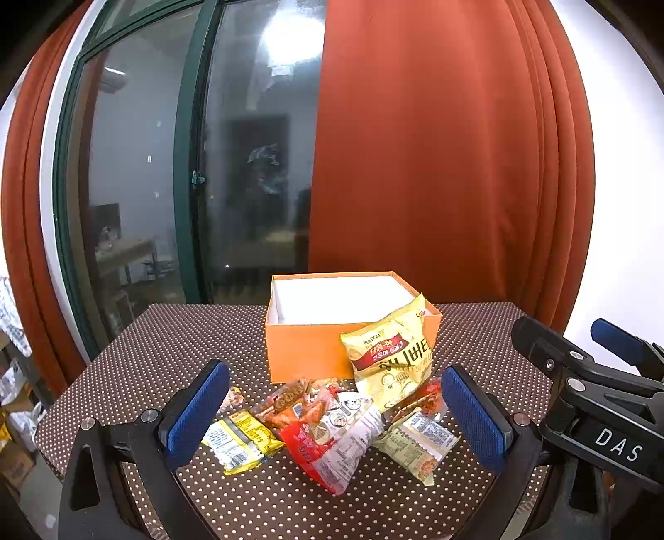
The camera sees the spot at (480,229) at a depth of 69.2 centimeters.
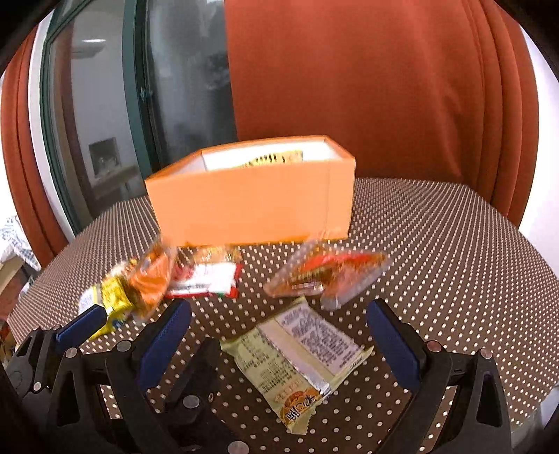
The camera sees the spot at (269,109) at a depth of 44.4 centimeters.
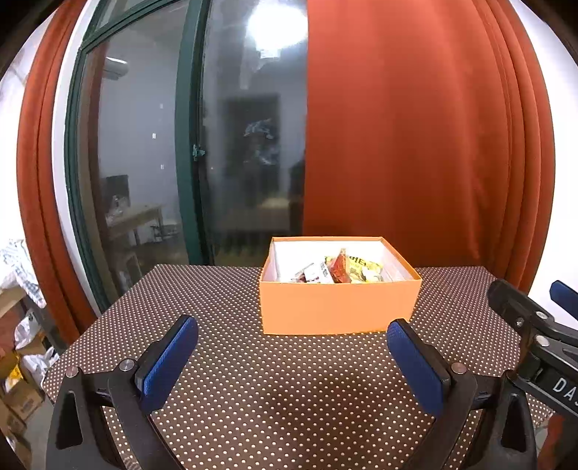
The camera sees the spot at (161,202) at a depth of 82.5 centimeters.
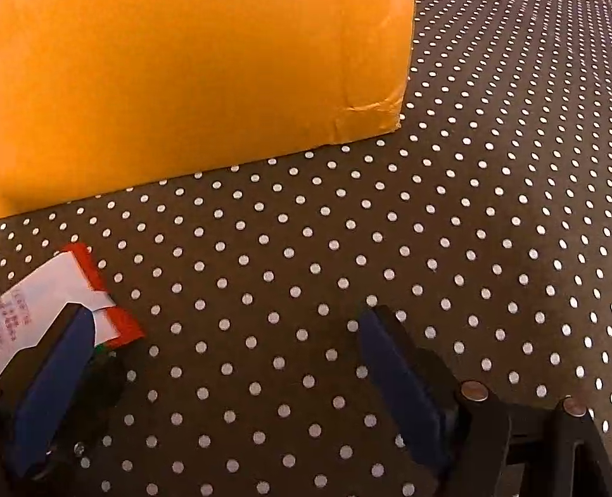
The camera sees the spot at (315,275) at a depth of 13.8 centimeters.
